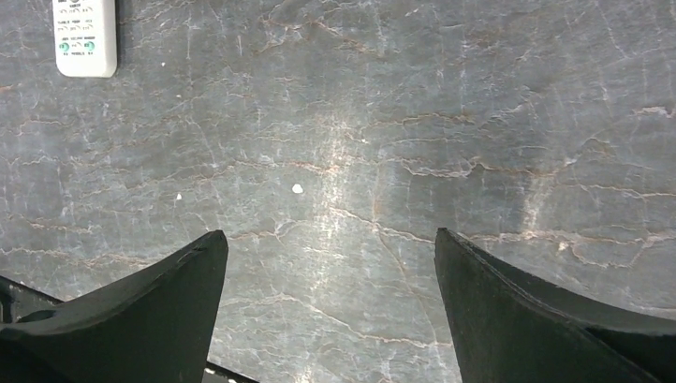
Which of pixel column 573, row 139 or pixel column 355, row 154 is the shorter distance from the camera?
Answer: pixel column 573, row 139
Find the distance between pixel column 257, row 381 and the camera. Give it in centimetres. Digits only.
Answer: 29.8
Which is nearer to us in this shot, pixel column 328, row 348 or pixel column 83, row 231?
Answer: pixel column 328, row 348
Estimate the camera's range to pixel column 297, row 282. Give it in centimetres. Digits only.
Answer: 27.6
